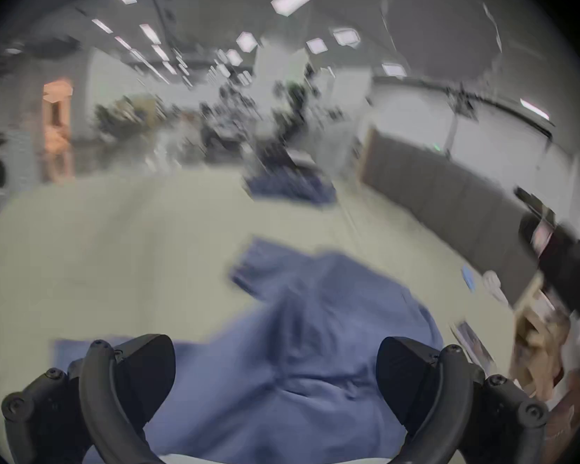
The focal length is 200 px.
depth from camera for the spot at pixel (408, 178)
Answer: It's 89.1 cm away.
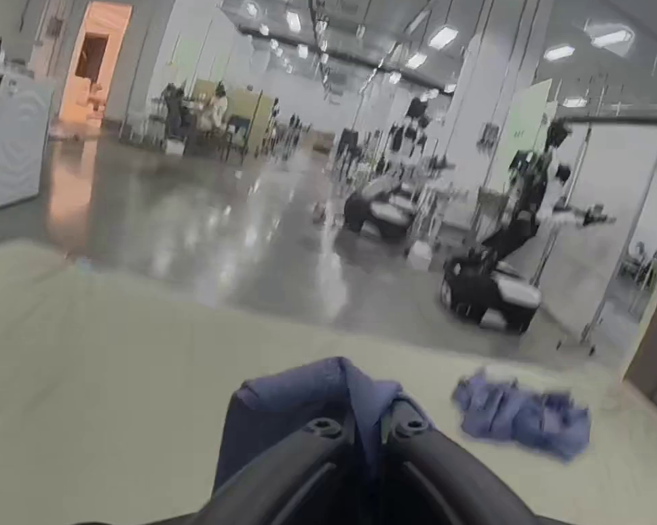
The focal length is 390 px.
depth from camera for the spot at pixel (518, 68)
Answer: It's 522.7 cm away.
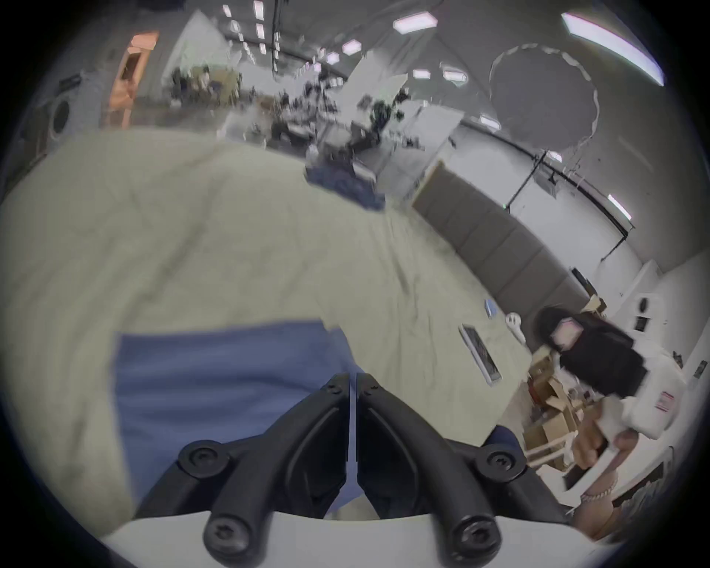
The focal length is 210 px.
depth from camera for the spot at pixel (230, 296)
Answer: It's 21.6 cm away.
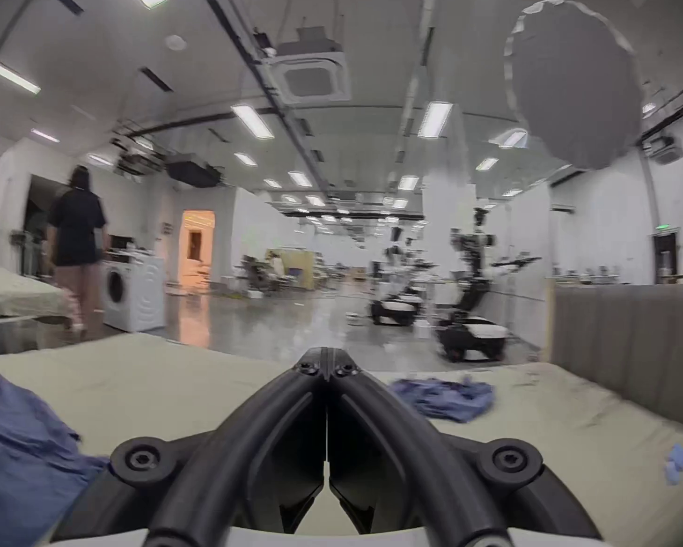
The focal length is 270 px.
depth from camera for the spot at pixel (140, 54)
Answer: It's 314.5 cm away.
